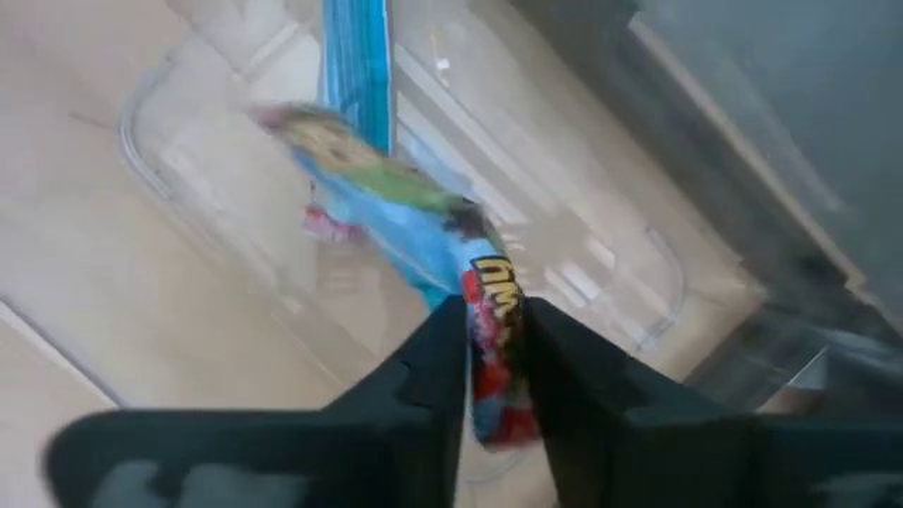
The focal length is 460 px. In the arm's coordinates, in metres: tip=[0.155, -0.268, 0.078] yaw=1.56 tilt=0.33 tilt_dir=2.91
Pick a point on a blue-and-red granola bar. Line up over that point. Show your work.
Blue-and-red granola bar: at (477, 318)
Where the gripper would land: (494, 330)
Error right in the image: about -0.005 m
Error up in the image: about 0.005 m
Image right, in the arm's axes = (cos(yaw), sin(yaw)) = (cos(1.56), sin(1.56)) = (0.011, 1.000)
Image up, in the arm's axes = (-sin(yaw), cos(yaw)) = (-1.000, 0.011)
Move = error right * image right + error up * image up = -0.005 * (0.011, 1.000) + 0.005 * (-1.000, 0.011) = (-0.005, -0.005) m
Target = tip + move = (0.155, -0.268) + (-0.005, -0.005) = (0.150, -0.273) m
Length of the move = sqrt((-0.005)^2 + (-0.005)^2) = 0.007 m
Lined up before the move (within 0.02 m)? 0.007 < 0.02, so yes
